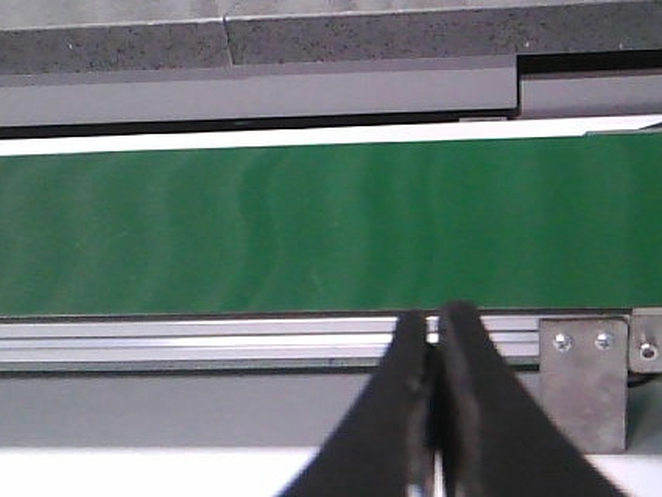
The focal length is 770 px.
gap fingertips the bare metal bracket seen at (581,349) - 0.193 metres
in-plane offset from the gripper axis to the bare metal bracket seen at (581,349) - right 0.054 metres; down 0.103 metres
